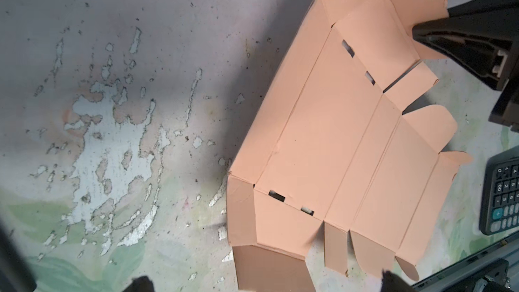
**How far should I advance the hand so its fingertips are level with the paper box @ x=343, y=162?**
Roughly 14.9 centimeters ahead of the tips.

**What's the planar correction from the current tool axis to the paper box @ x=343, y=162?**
The gripper should go 8.0 centimeters right and 3.9 centimeters down.

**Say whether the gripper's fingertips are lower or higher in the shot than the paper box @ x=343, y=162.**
In the shot, the gripper's fingertips appear lower than the paper box @ x=343, y=162.

